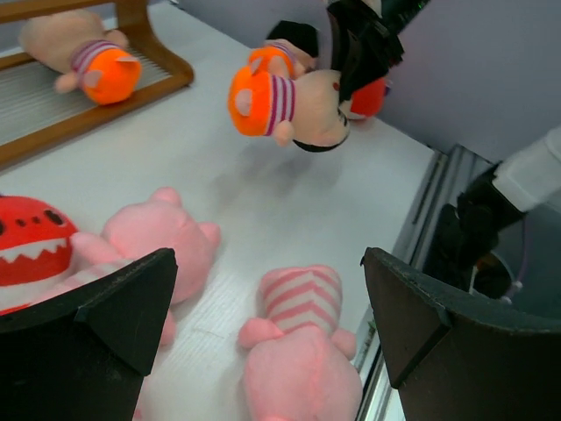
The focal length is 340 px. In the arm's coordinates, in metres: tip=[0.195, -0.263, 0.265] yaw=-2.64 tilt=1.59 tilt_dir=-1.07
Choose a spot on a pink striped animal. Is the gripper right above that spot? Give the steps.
Pink striped animal: pixel (301, 377)
Spot straight below the gripper: (219, 394)
Error right in the image ≈ 0.064 m
Error up in the image ≈ -0.001 m
Image right, in the arm's axes = (cos(yaw), sin(yaw)) = (cos(-2.64), sin(-2.64)) = (-0.877, -0.481)
Image up, in the arm's axes = (-sin(yaw), cos(yaw)) = (0.481, -0.877)
Move = error right × image right + error up × image up = 0.064 × (-0.877, -0.481) + (-0.001) × (0.481, -0.877) = (-0.057, -0.030) m
Goal = tip + move = (0.195, -0.263) + (-0.057, -0.030) = (0.138, -0.293) m
Distance to move = √((-0.057)² + (-0.030)²) = 0.064 m
Lined up (within 0.02 m)? 0.064 ≥ 0.02, so no
